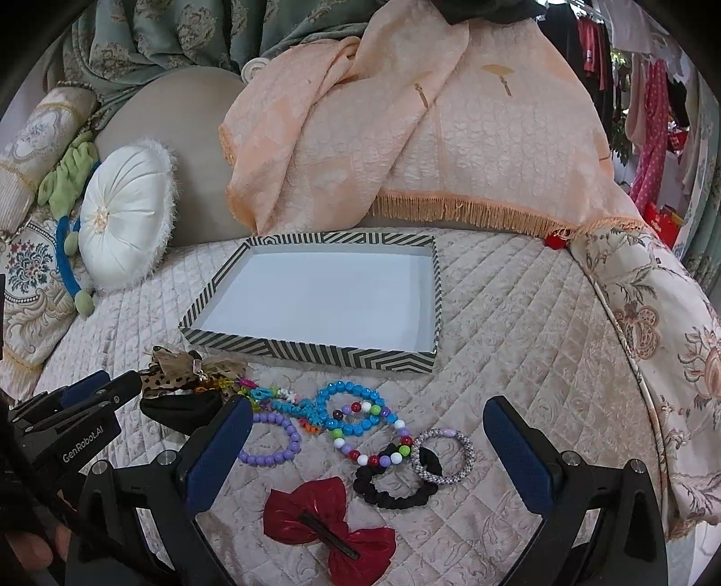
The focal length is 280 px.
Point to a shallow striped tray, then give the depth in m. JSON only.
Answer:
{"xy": [315, 352], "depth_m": 0.284}

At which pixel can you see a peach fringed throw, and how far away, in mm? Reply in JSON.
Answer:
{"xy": [428, 135], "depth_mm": 384}

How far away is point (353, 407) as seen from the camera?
0.245m

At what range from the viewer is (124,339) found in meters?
0.365

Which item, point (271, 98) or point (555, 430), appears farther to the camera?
point (271, 98)

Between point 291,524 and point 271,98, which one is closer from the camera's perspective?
point 291,524

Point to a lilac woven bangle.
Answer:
(445, 455)

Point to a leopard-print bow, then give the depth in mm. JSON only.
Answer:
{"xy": [180, 376], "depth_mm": 241}

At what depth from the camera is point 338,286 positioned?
0.393 metres

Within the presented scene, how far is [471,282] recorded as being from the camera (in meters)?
0.379

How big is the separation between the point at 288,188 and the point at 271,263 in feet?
0.534

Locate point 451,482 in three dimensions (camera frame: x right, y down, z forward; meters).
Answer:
(0.070, 0.129, 0.186)

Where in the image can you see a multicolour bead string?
(383, 450)

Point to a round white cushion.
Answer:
(121, 225)

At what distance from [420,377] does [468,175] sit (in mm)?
364

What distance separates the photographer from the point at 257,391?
0.259m

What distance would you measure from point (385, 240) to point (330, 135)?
229 mm

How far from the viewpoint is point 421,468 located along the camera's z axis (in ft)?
0.628

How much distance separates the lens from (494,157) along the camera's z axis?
1.283 ft

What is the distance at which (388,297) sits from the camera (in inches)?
14.50

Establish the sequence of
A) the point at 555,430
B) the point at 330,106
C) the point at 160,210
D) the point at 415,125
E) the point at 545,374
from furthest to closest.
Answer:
the point at 160,210 → the point at 330,106 → the point at 415,125 → the point at 545,374 → the point at 555,430

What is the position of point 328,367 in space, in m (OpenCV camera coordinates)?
(-0.037, 0.051, 0.299)

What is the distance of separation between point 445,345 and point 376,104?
426mm
